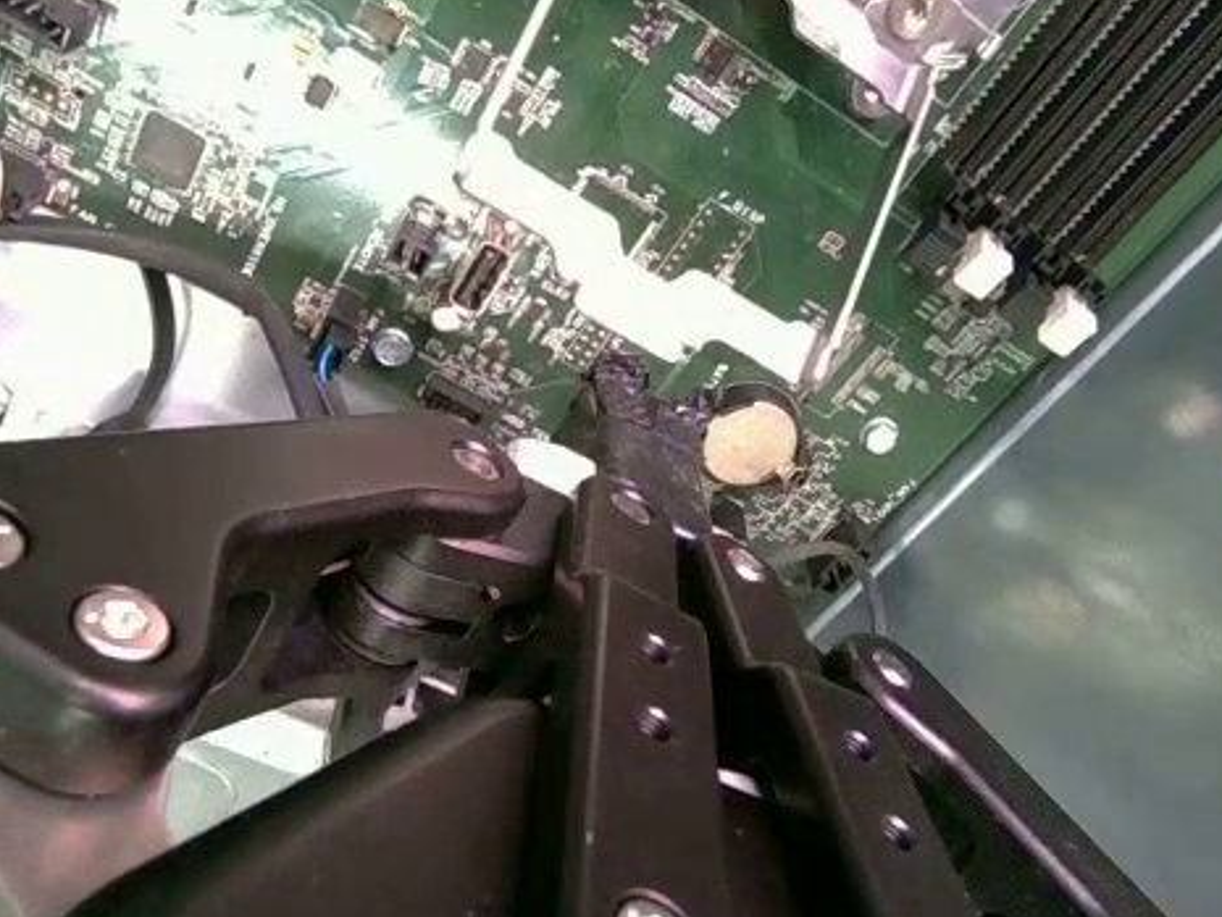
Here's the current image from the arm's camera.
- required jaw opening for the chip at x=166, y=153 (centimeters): 1.2
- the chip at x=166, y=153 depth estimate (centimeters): 18.6
